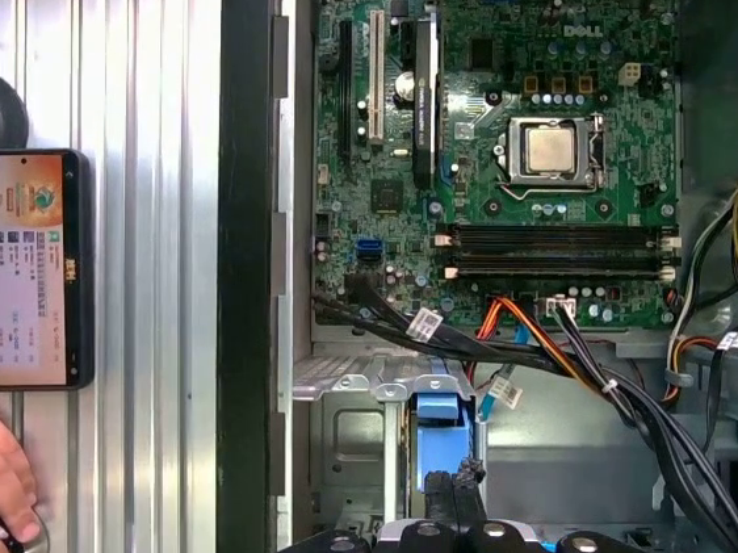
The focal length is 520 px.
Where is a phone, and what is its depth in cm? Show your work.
Location: (40, 271)
Opposite edges: (47, 149), (47, 389)
Span in pixels = 389 - 149 = 240 px
Real span ≈ 16.5 cm
Depth = focal length * real span / span in pixels = 520 * 16.5 / 240 = 35.8 cm
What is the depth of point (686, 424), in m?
0.304
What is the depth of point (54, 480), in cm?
36.5
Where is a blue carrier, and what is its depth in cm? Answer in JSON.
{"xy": [440, 414], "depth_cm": 20.3}
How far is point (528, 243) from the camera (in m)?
0.342
